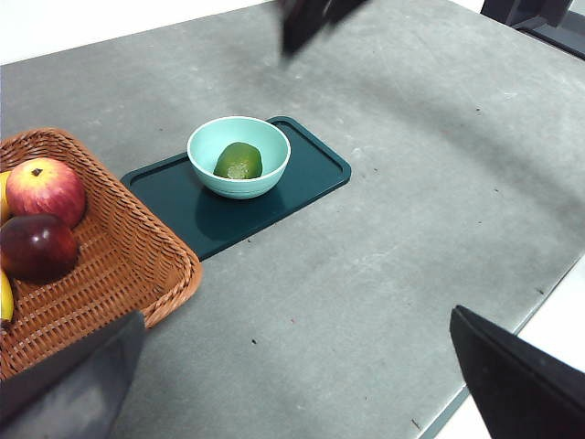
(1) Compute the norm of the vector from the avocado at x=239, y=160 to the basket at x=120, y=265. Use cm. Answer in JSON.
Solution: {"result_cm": 17.9}
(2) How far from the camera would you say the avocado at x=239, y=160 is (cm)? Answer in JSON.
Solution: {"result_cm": 50.4}
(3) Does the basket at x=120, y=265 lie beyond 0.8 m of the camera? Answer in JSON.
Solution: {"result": false}
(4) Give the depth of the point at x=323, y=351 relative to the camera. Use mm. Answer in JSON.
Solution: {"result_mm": 396}
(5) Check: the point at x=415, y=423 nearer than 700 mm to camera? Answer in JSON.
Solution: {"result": true}
